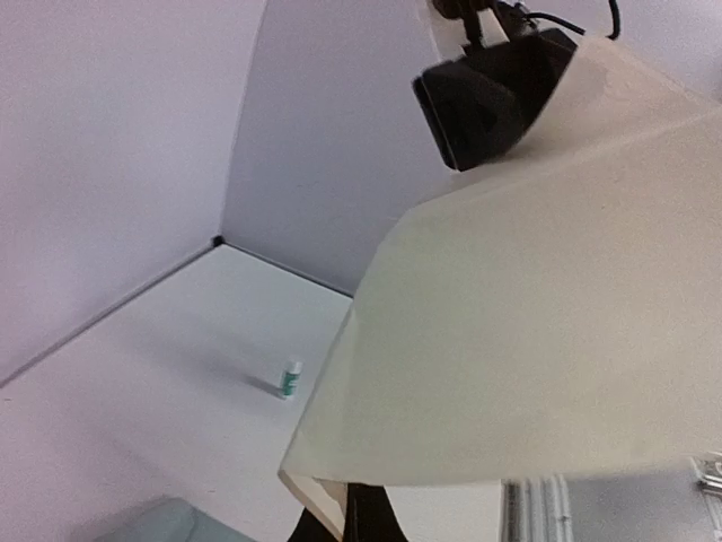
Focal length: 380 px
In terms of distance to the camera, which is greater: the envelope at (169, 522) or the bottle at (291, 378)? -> the bottle
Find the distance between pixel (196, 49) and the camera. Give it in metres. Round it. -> approx. 0.56 metres
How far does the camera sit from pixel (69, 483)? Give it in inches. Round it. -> approx. 12 inches
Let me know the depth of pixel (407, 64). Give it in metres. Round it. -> approx. 0.68 metres
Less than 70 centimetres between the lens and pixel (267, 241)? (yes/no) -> no
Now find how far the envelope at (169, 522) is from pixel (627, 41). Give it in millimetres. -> approx. 1042 millimetres
